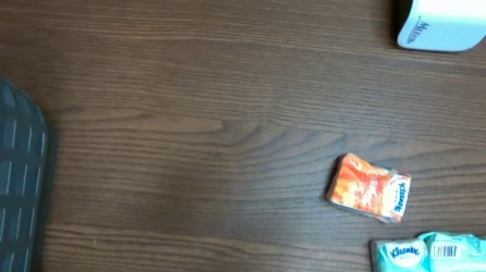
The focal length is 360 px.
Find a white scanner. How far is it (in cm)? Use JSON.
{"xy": [449, 19], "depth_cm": 34.1}
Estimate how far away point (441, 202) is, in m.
0.38
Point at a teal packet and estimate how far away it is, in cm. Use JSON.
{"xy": [399, 257], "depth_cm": 34.5}
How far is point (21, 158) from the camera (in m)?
0.28
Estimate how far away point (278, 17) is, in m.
0.39
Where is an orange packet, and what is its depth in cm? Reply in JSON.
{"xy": [369, 189], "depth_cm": 34.7}
